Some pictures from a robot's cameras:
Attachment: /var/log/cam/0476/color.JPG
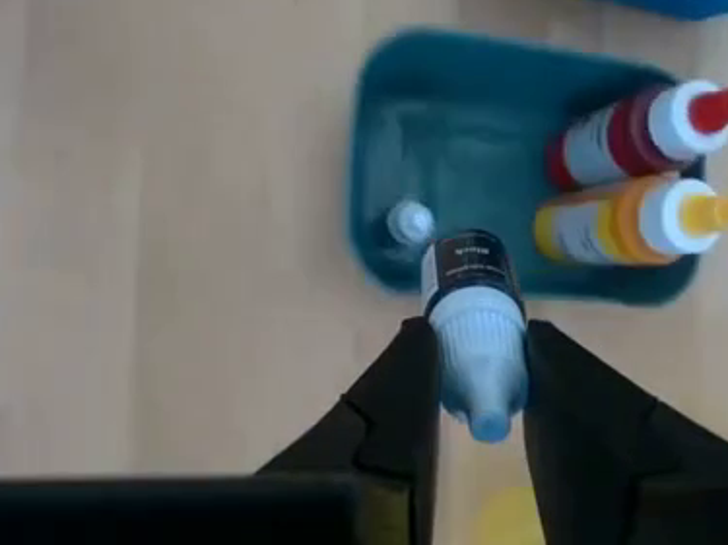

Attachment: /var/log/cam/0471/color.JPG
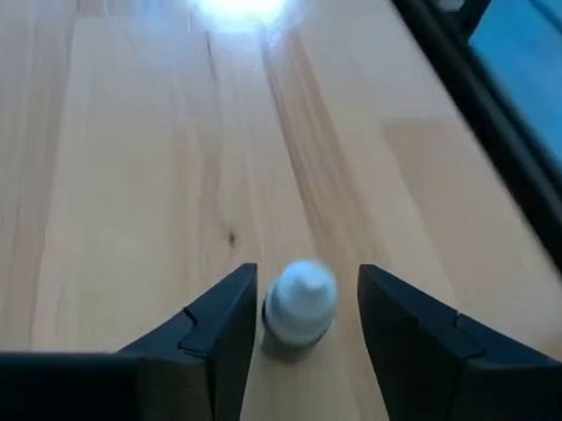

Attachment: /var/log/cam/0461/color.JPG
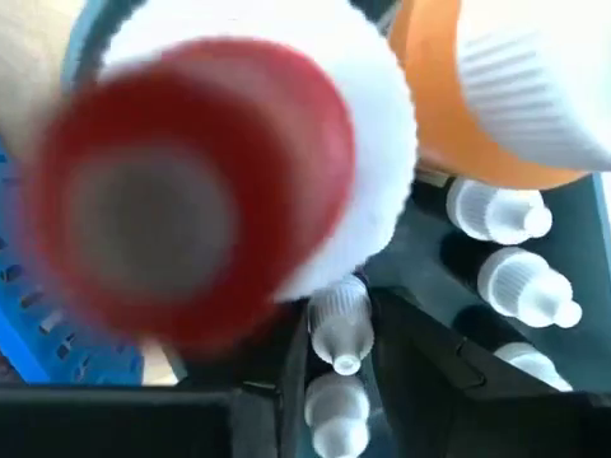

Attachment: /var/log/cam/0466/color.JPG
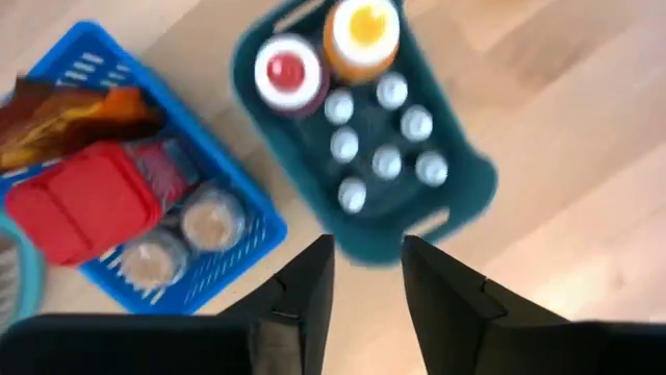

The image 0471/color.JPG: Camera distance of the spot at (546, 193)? It's about 0.165 meters away.
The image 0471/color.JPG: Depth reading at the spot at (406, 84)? 0.200 meters.
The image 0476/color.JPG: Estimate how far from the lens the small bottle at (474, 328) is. Maybe 0.101 meters.
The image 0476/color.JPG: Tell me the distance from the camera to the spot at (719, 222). I'd say 0.202 meters.
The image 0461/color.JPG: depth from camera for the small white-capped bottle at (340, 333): About 0.092 meters from the camera.
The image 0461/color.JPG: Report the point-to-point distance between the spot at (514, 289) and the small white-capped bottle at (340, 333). approx 0.046 meters
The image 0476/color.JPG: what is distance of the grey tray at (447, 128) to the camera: Maybe 0.298 meters.
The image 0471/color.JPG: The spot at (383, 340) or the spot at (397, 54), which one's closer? The spot at (383, 340).
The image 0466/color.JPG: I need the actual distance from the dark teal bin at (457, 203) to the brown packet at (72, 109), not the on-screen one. About 0.204 meters, straight-line.
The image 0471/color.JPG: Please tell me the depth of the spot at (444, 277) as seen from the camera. Looks like 0.141 meters.
